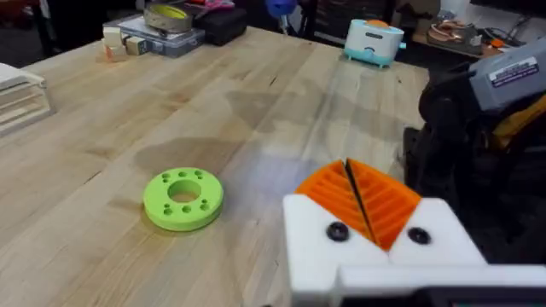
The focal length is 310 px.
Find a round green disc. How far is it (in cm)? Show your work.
Pixel: (181, 214)
Edges: (143, 199), (222, 199)
Apparent span = 222 - 143 = 79 px
Actual span ≈ 8.5 cm
Depth = focal length · actual span / apparent span = 310 · 8.5 / 79 = 33.4 cm
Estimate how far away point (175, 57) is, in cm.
69.5
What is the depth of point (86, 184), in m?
0.370
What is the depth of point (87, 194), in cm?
35.9
